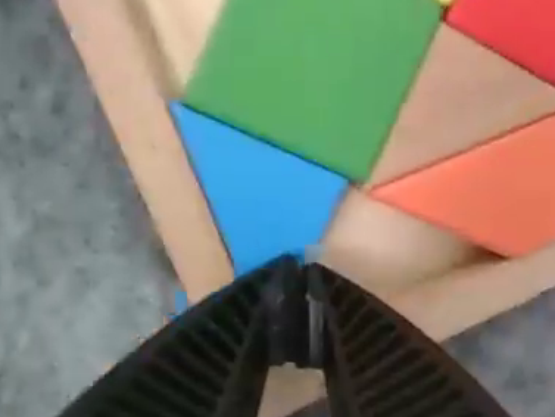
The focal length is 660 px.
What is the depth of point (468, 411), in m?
0.088
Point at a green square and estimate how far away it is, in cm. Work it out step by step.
Location: (320, 40)
Edges: (225, 4), (408, 88)
Size in pixels = sqrt((408 - 225)**2 + (88 - 4)**2) = 201 px
True size ~ 3.7 cm
Depth = focal length * true size / size in pixels = 660 * 3.7 / 201 = 12.1 cm
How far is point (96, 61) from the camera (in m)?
0.112
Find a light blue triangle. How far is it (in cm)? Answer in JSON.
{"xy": [274, 199], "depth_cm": 12.4}
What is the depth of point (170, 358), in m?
0.095
